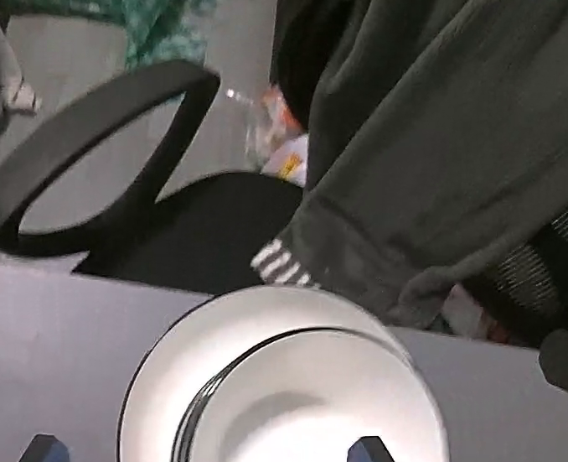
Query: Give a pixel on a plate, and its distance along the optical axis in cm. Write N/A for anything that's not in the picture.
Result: (146, 457), 22.2 cm
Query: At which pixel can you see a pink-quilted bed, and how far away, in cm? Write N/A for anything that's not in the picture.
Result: N/A
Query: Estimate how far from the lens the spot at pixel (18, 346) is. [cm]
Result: About 26.8 cm.
